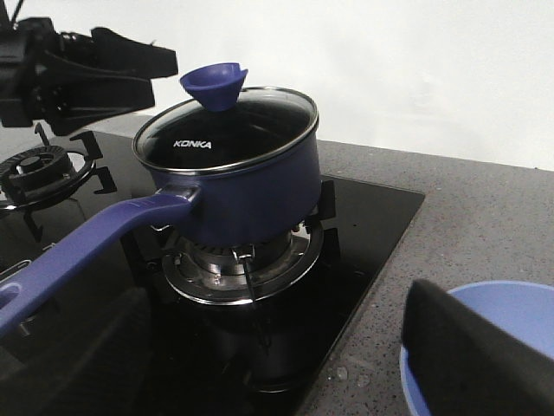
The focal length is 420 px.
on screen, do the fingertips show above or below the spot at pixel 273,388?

above

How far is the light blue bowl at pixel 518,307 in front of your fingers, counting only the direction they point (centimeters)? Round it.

15 centimeters

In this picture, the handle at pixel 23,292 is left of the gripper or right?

left

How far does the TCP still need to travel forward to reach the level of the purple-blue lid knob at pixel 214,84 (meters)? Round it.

0.31 meters

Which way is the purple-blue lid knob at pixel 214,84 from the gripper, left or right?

left

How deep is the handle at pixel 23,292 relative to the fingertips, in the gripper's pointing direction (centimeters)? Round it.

10 centimeters

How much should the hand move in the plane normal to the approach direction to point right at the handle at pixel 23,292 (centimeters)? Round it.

left: 14 centimeters, down: 6 centimeters

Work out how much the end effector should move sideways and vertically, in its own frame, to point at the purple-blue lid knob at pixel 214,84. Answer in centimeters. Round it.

left: 6 centimeters, up: 3 centimeters

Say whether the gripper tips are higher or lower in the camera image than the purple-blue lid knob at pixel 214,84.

lower

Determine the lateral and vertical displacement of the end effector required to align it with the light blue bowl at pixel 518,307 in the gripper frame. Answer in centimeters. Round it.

right: 17 centimeters, down: 10 centimeters

